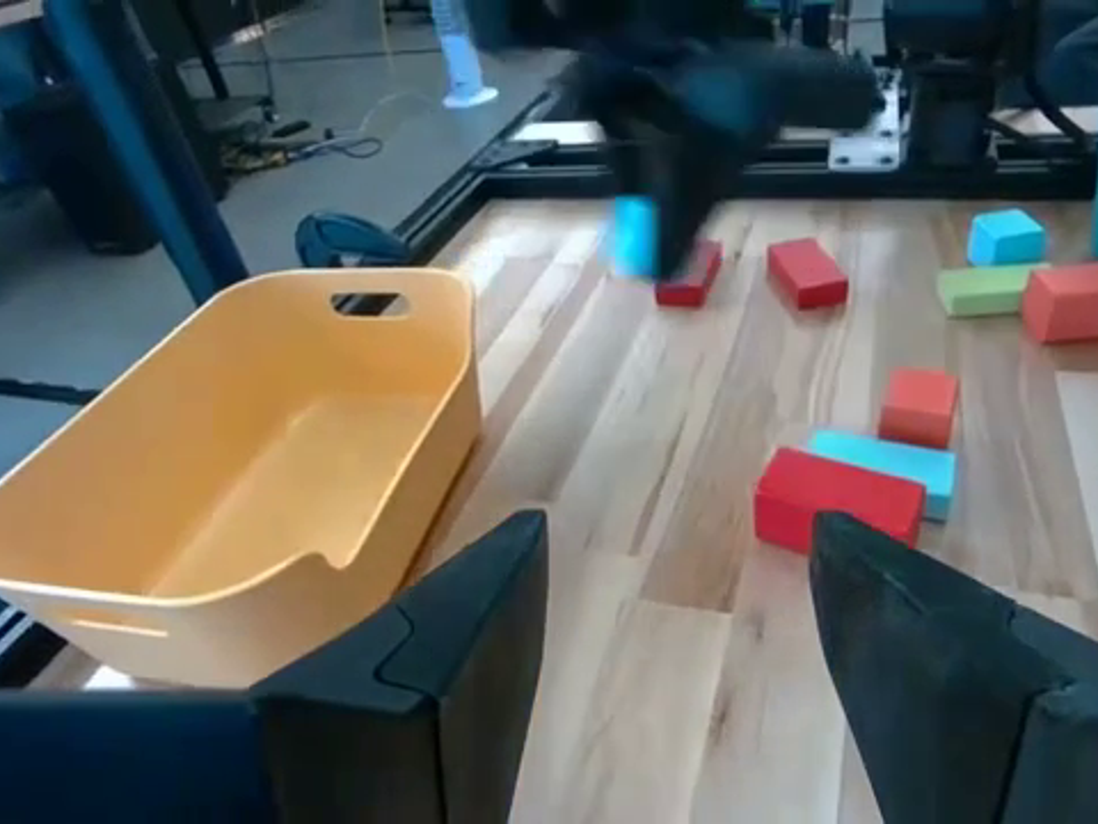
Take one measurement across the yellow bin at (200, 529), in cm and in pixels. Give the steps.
Real size ≈ 20.9 cm
Edges: (74, 642), (472, 301)
Size in the image = √((472 - 74)² + (642 - 301)²) = 524 px
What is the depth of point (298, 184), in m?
3.25
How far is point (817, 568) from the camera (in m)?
0.10
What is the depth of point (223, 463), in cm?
37.3
